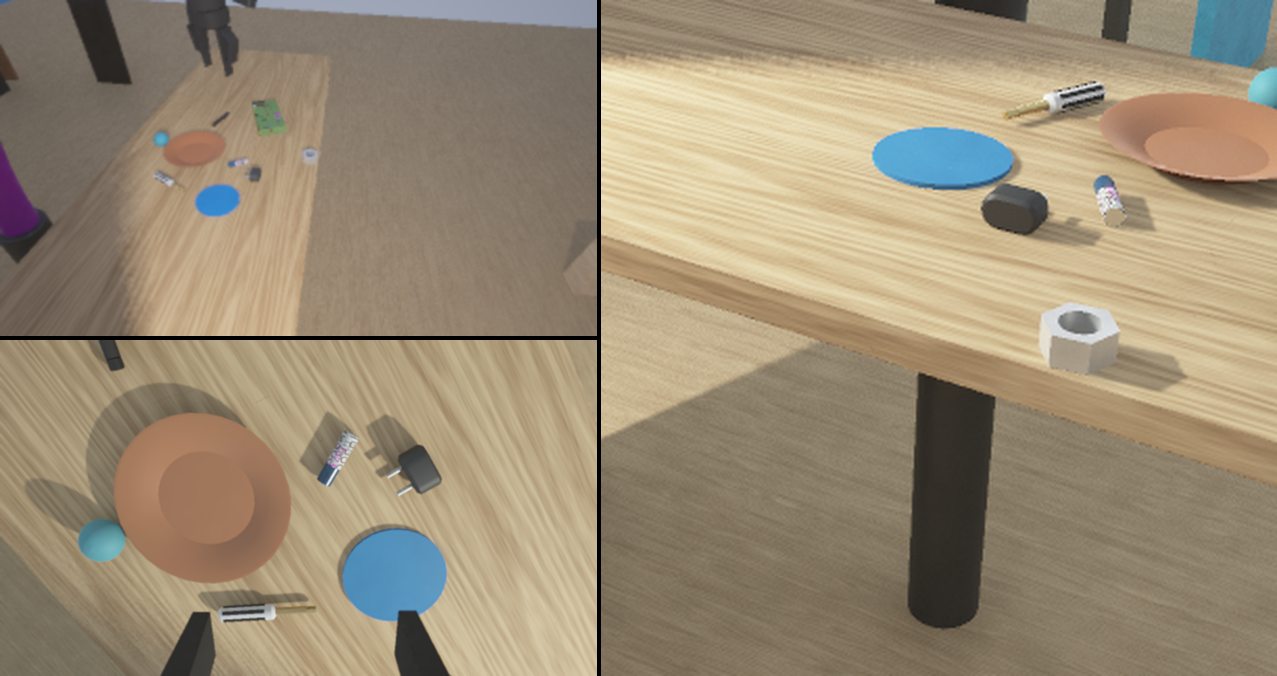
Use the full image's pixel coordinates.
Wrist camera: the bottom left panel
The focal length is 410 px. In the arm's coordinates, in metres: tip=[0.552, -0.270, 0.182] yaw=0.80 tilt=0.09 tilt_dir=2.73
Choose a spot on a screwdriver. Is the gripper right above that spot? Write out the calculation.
Screwdriver: at (258, 612)
Going straight down, the gripper lands at: (313, 462)
Offset right in the image ≈ -0.054 m
Offset up in the image ≈ -0.146 m
Image right, in the arm's axes = (cos(yaw), sin(yaw)) = (cos(0.80), sin(0.80)) = (0.697, 0.717)
Image up, in the arm's axes = (-sin(yaw), cos(yaw)) = (-0.717, 0.697)
Move = offset right × image right + offset up × image up = -0.054 × (0.697, 0.717) + (-0.146) × (-0.717, 0.697) = (0.067, -0.140) m
New position = tip + move = (0.552, -0.270) + (0.067, -0.140) = (0.619, -0.410) m
Distance to move = √(0.067² + (-0.140)²) = 0.155 m
Lined up (within 0.02 m)? 0.155 ≥ 0.02, so no
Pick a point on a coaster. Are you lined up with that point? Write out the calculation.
Coaster: at (394, 573)
Going straight down, the gripper lands at: (313, 462)
Offset right in the image ≈ 0.078 m
Offset up in the image ≈ -0.109 m
Image right, in the arm's axes = (cos(yaw), sin(yaw)) = (cos(0.80), sin(0.80)) = (0.697, 0.717)
Image up, in the arm's axes = (-sin(yaw), cos(yaw)) = (-0.717, 0.697)
Move = offset right × image right + offset up × image up = 0.078 × (0.697, 0.717) + (-0.109) × (-0.717, 0.697) = (0.133, -0.020) m
New position = tip + move = (0.552, -0.270) + (0.133, -0.020) = (0.685, -0.290) m
Distance to move = √(0.133² + (-0.020)²) = 0.134 m
Lined up (within 0.02 m)? 0.134 ≥ 0.02, so no
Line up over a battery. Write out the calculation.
Battery: at (338, 458)
Going straight down, the gripper lands at: (313, 462)
Offset right in the image ≈ 0.022 m
Offset up in the image ≈ 0.007 m
Image right, in the arm's axes = (cos(yaw), sin(yaw)) = (cos(0.80), sin(0.80)) = (0.697, 0.717)
Image up, in the arm's axes = (-sin(yaw), cos(yaw)) = (-0.717, 0.697)
Move = offset right × image right + offset up × image up = 0.022 × (0.697, 0.717) + 0.007 × (-0.717, 0.697) = (0.010, 0.021) m
New position = tip + move = (0.552, -0.270) + (0.010, 0.021) = (0.562, -0.249) m
Distance to move = √(0.010² + 0.021²) = 0.023 m
Already lined up (within 0.02 m)? 0.023 ≥ 0.02, so no
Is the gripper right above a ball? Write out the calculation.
Ball: at (101, 540)
Going straight down, the gripper lands at: (313, 462)
Offset right in the image ≈ -0.188 m
Offset up in the image ≈ -0.062 m
Image right, in the arm's axes = (cos(yaw), sin(yaw)) = (cos(0.80), sin(0.80)) = (0.697, 0.717)
Image up, in the arm's axes = (-sin(yaw), cos(yaw)) = (-0.717, 0.697)
Move = offset right × image right + offset up × image up = -0.188 × (0.697, 0.717) + (-0.062) × (-0.717, 0.697) = (-0.087, -0.178) m
New position = tip + move = (0.552, -0.270) + (-0.087, -0.178) = (0.465, -0.448) m
Distance to move = √((-0.087)² + (-0.178)²) = 0.198 m
Lined up (within 0.02 m)? 0.198 ≥ 0.02, so no
